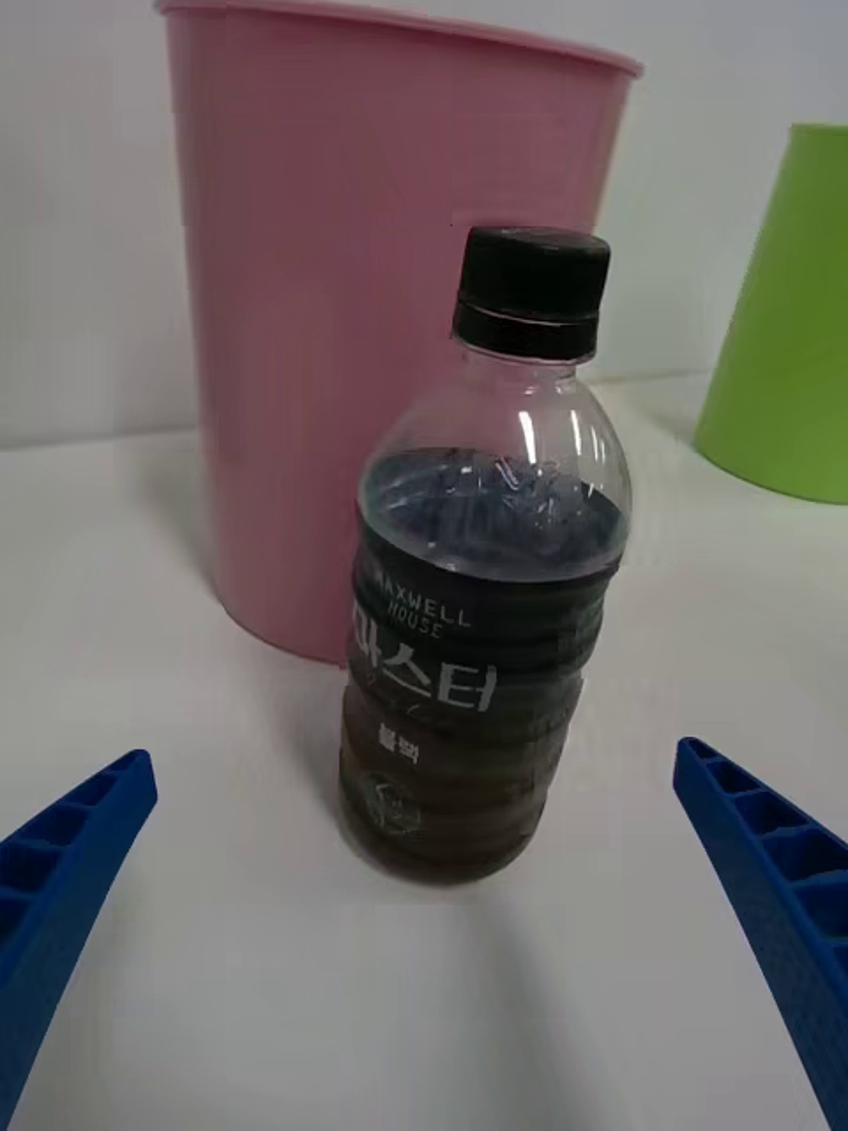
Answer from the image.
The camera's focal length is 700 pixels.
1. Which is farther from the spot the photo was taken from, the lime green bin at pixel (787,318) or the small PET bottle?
lime green bin
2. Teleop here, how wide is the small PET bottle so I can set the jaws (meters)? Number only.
0.063
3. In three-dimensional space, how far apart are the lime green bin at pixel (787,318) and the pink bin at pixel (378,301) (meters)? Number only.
0.364
